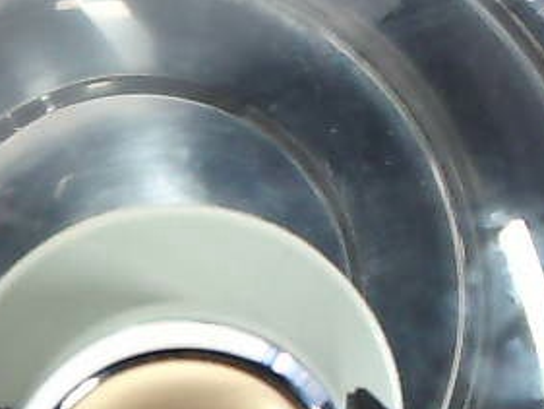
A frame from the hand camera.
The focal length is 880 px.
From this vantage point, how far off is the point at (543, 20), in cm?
18.9 centimetres, roughly.
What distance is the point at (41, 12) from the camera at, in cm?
Maybe 22.8 centimetres.
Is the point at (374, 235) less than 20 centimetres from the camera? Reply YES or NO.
NO
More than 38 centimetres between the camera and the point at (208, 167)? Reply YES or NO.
NO
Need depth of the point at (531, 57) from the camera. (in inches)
It's 7.8 inches away.
